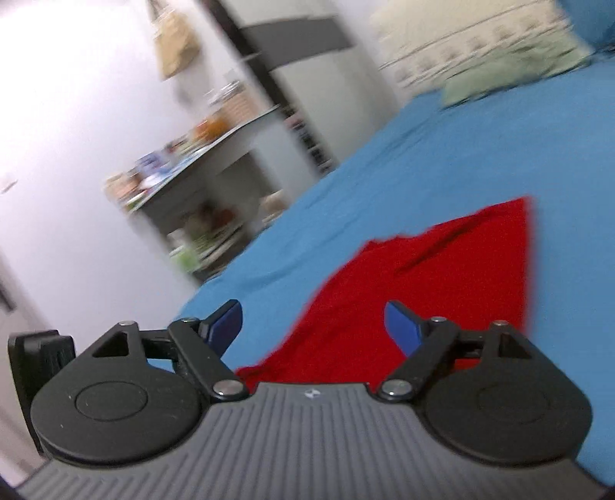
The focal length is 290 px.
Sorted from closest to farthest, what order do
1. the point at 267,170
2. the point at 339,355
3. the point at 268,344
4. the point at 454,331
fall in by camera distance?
the point at 454,331, the point at 339,355, the point at 268,344, the point at 267,170

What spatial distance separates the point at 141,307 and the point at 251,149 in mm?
838

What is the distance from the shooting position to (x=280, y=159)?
95.9 centimetres

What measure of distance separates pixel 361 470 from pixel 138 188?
4.131 feet

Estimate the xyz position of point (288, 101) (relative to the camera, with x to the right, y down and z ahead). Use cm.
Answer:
(-9.4, -57.8, 107.0)

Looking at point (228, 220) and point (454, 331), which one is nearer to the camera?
point (454, 331)

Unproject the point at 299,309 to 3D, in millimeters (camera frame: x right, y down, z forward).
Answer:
(-16, 86, 362)

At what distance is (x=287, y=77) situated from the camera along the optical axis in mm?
1070

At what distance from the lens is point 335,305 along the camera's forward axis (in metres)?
0.308

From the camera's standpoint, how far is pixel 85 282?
93.6 cm

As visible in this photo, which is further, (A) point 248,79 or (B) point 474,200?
(A) point 248,79

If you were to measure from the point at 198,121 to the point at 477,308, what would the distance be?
142.8 centimetres

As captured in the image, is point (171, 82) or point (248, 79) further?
point (171, 82)

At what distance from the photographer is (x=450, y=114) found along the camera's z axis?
772 millimetres

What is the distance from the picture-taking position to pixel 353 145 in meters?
1.289

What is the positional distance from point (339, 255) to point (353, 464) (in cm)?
39.6

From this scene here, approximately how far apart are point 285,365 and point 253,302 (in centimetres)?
19.0

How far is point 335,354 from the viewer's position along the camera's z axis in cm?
24.9

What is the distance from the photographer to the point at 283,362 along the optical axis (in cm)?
27.0

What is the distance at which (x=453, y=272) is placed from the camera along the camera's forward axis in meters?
0.255

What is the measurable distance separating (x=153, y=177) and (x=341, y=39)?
1.270 m

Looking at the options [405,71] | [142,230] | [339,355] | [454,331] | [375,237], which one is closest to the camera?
[454,331]

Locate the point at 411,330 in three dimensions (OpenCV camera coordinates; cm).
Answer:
(3.8, 3.4, 10.1)
